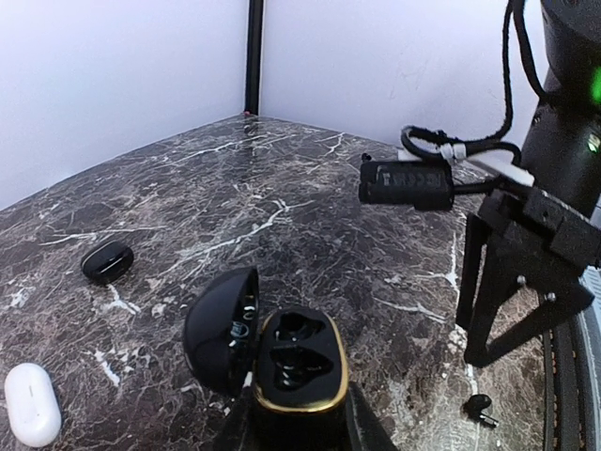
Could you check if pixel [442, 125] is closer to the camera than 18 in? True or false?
False.
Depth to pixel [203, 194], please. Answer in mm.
About 434 mm.
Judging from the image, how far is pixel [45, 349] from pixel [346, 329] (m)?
Approximately 0.255 m.
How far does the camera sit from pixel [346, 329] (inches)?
About 10.0 in from the camera.
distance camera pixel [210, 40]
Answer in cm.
It's 68.2 cm away.
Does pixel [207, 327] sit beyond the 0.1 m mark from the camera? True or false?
False.
